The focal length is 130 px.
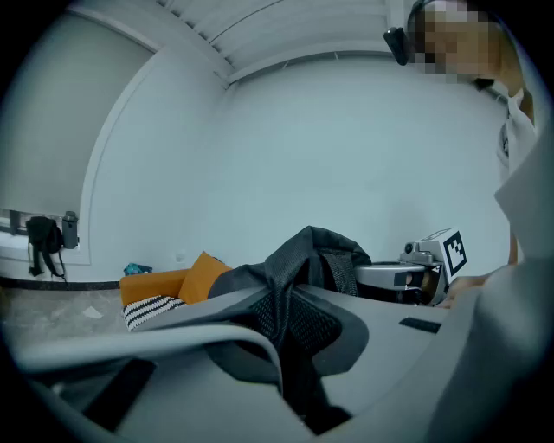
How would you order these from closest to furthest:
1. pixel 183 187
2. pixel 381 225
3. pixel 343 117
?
pixel 381 225 < pixel 343 117 < pixel 183 187

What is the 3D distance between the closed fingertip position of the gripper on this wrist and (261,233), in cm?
72.7

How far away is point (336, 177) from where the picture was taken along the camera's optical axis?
0.706 metres

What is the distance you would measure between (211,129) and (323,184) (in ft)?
5.022

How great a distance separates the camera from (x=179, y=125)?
0.984 metres

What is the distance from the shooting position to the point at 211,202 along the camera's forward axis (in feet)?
3.544

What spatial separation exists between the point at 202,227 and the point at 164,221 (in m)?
0.496

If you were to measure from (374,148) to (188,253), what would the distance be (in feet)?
5.757

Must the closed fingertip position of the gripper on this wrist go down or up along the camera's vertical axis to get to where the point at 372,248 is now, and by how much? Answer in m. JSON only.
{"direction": "down", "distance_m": 0.087}

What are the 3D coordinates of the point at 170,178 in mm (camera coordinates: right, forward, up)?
(-1095, 1077, 430)

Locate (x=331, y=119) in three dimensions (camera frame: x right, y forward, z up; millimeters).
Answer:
(398, 776, 741)

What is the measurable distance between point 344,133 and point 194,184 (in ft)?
4.774

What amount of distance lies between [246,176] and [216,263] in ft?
2.183

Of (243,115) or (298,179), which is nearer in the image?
(298,179)

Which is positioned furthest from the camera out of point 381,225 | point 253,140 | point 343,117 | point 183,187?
point 183,187

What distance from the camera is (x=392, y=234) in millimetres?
535

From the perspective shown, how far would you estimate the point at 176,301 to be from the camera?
65.2 cm

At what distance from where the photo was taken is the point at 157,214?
103.6cm

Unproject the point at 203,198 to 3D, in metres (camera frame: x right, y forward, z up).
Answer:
(-0.696, 1.129, 0.210)

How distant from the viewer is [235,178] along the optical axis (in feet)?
3.312

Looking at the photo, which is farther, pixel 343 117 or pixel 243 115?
pixel 243 115

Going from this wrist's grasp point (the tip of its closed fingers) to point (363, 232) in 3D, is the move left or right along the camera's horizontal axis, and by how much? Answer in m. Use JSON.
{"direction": "right", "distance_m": 0.434}

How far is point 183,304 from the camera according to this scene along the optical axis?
26.13 inches

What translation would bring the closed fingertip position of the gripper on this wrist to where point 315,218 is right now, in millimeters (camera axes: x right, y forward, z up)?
(204, 603, 66)

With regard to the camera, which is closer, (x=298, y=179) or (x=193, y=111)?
(x=298, y=179)

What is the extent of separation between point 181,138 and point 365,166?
1.668 metres

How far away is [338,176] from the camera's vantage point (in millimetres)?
704
